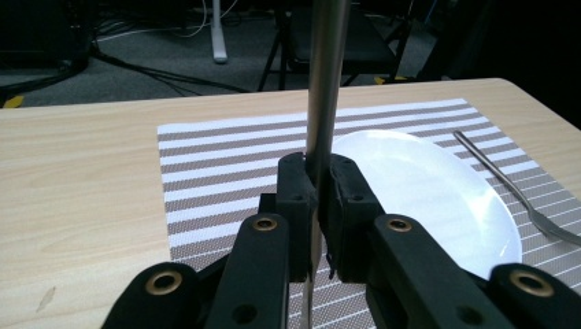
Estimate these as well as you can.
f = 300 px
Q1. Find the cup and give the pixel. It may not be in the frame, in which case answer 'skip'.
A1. skip

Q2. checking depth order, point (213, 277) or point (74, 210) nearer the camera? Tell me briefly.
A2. Comparing how far point (213, 277) and point (74, 210) are from the camera, the nearer is point (213, 277).

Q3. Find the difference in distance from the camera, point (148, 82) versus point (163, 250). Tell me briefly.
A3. Relative to point (163, 250), point (148, 82) is further back by 48in.

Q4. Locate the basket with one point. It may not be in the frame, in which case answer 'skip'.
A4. skip

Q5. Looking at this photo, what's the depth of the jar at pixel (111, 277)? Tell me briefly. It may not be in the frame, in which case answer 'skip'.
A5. skip

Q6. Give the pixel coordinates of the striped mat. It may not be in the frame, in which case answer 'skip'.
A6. (219, 158)

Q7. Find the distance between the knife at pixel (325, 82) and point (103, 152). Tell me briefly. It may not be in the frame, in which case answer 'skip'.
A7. A straight line from the knife at pixel (325, 82) to point (103, 152) would be 11in long.

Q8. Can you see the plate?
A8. yes

